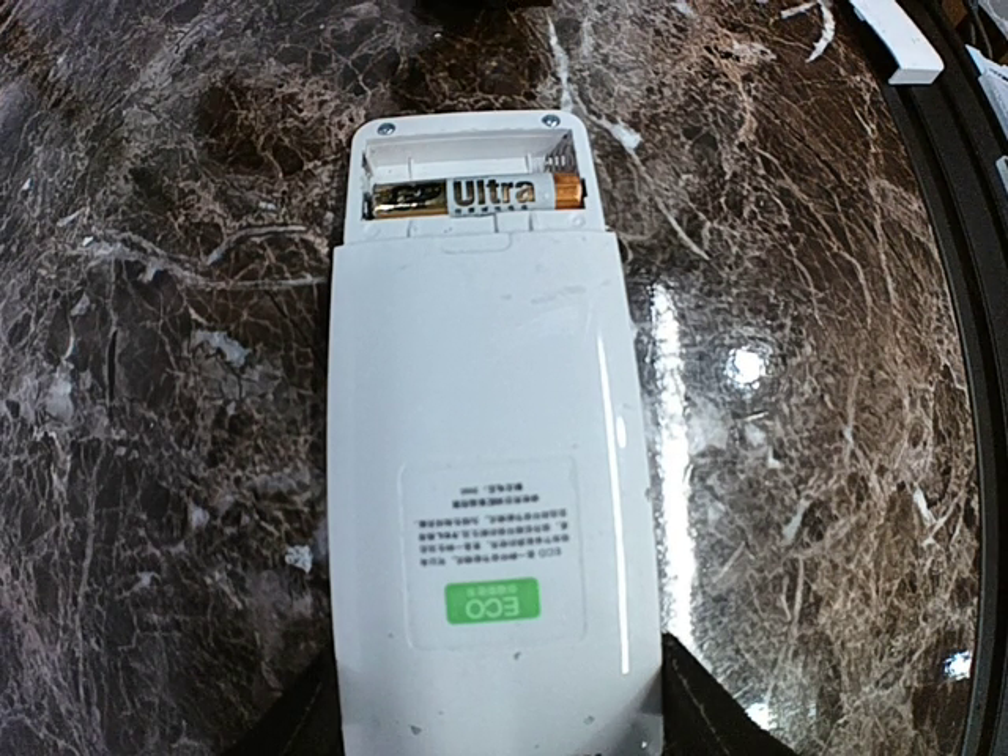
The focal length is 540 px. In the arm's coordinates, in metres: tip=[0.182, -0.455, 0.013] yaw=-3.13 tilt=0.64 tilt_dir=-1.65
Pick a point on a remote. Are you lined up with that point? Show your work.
Remote: pixel (473, 441)
Going straight down, the gripper lands at: (503, 666)
Error right in the picture ~ -0.005 m
Error up in the picture ~ 0.041 m
Picture right, in the arm's axes = (cos(yaw), sin(yaw)) = (cos(-3.13), sin(-3.13)) = (-1.000, -0.012)
Picture up, in the arm's axes = (-sin(yaw), cos(yaw)) = (0.012, -1.000)
Move = error right * picture right + error up * picture up = -0.005 * (-1.000, -0.012) + 0.041 * (0.012, -1.000) = (0.005, -0.041) m
New position = tip + move = (0.182, -0.455) + (0.005, -0.041) = (0.187, -0.496) m
Distance to move = sqrt(0.005**2 + (-0.041)**2) = 0.041 m
Lined up (within 0.02 m)? 0.041 >= 0.02, so no
